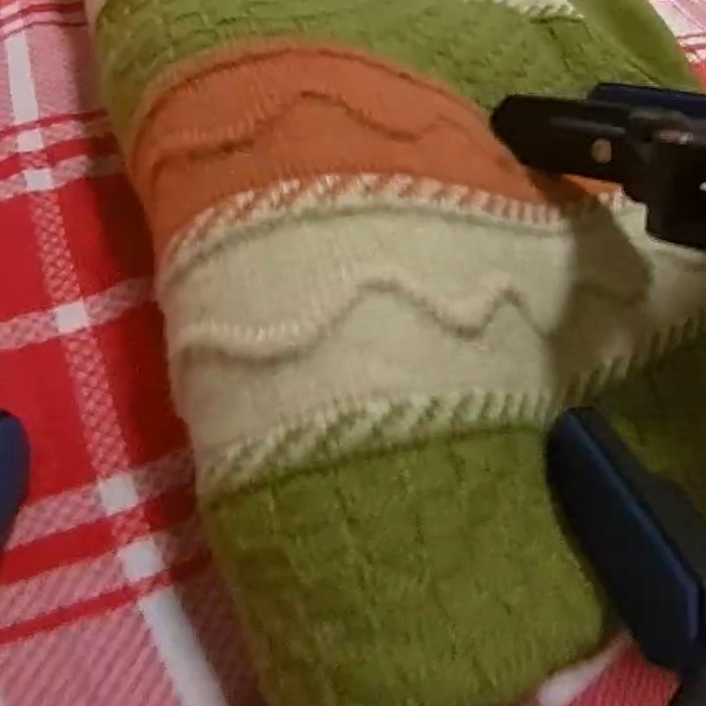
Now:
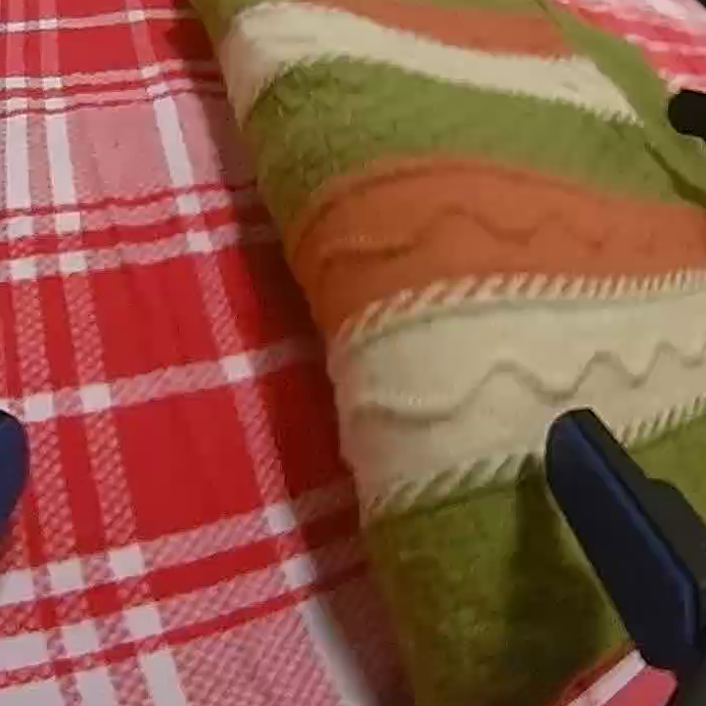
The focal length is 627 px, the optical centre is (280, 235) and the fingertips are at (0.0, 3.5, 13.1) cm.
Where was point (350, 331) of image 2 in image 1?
[177, 249]
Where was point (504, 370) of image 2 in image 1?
[380, 292]
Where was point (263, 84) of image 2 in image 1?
out of view
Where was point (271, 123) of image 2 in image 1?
[116, 26]
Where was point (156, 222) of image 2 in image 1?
out of view
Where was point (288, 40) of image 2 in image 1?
out of view
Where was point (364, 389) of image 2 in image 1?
[192, 322]
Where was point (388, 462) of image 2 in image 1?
[225, 417]
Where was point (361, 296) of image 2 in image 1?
[191, 205]
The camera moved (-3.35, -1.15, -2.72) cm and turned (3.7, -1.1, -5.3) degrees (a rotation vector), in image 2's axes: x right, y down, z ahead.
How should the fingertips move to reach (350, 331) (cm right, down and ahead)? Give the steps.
Same point in image 1: (177, 249)
Lens distortion: small
With the camera's turn undone = (177, 249) rotated by (-3.7, 1.1, 5.3) degrees = (186, 280)
Disparity in x = 186 − 350 = -164 px
Pixels from centre = 186 − 280 = -94 px
Depth = (focal length × move right − pixels from centre × move ahead) / disparity = (627 × (-3.35) − (-94) × (-2.72)) / (-164) = (-2100.45 − 255.68) / (-164) = -2356.13 / (-164) = 14.4 cm
Right of the camera = (x − centre x) × depth / focal length = (350 − 280) × 14.4 / 627 = 1.6 cm
Down from the camera = (y − centre y) × depth / focal length = (331 − 235) × 14.4 / 627 = 2.2 cm
Offset = (right, down, depth) − fingertips = (1.6, 2.2, 14.4) − (0.0, 3.5, 13.1) = (1.6, -1.3, 1.3) cm
Between the fingers? no
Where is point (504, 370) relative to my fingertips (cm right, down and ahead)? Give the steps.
Same point in image 1: (380, 292)
Lens distortion: too large to triangulate
Estimated depth ≈ 12.5 cm
Right of the camera ≈ 4.8 cm
Down from the camera ≈ 2.9 cm
Offset = (right, down, depth) − fingertips = (4.8, 2.9, 12.5) − (0.0, 3.5, 13.1) = (4.8, -0.6, -0.6) cm
Between the fingers? maybe
